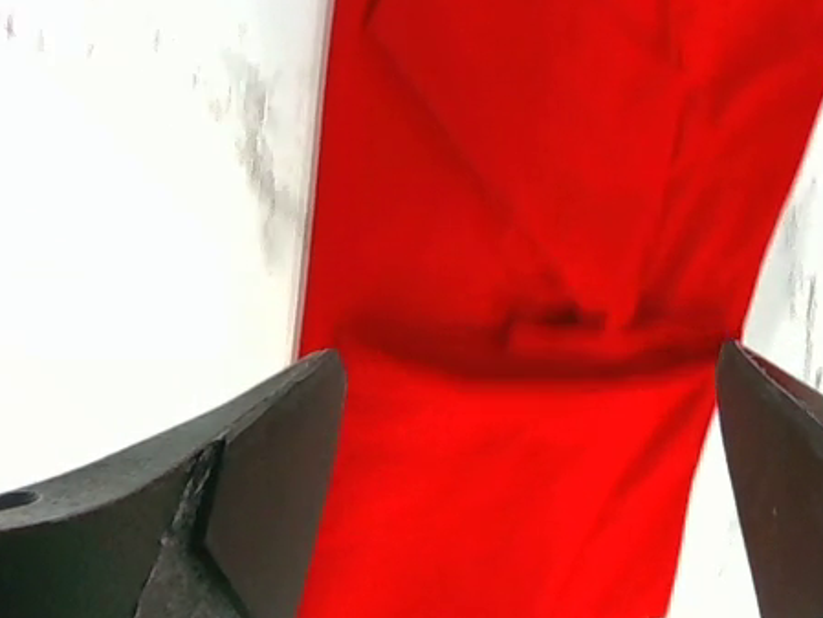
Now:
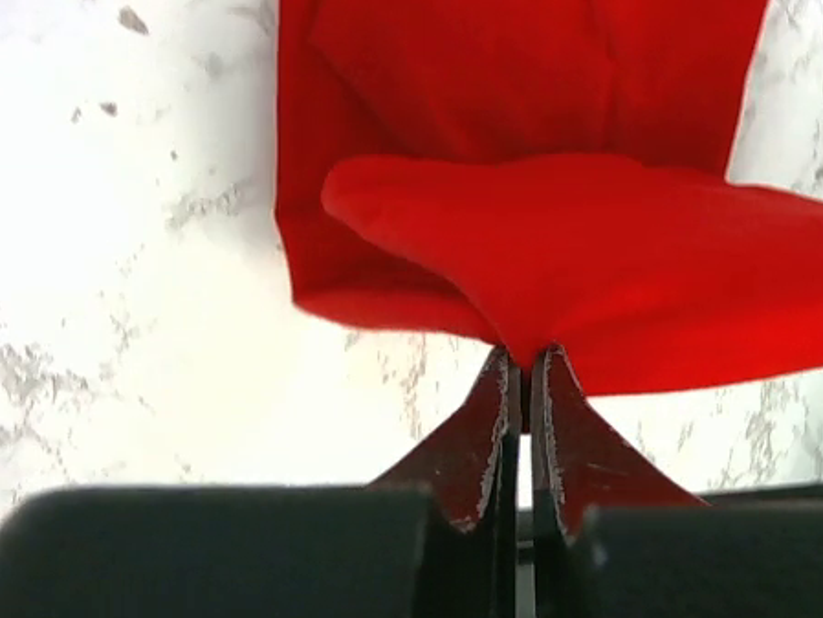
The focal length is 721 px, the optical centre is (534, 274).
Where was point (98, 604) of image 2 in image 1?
on the gripper
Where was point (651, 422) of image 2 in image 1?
out of view
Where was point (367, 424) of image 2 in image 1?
out of view
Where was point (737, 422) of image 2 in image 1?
out of view
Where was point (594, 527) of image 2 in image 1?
on the gripper
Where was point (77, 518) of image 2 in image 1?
on the gripper
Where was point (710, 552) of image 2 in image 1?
on the gripper
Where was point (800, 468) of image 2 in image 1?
out of view
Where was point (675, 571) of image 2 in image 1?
on the gripper
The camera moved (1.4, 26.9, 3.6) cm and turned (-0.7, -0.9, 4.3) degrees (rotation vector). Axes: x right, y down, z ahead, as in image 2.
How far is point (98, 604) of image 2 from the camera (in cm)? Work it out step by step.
Same point in image 1: it moves with the camera, so can't triangulate
Depth by eye ~ 3.1 cm
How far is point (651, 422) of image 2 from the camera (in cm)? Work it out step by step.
Same point in image 1: out of view, so can't triangulate
Depth by eye ~ 45.0 cm
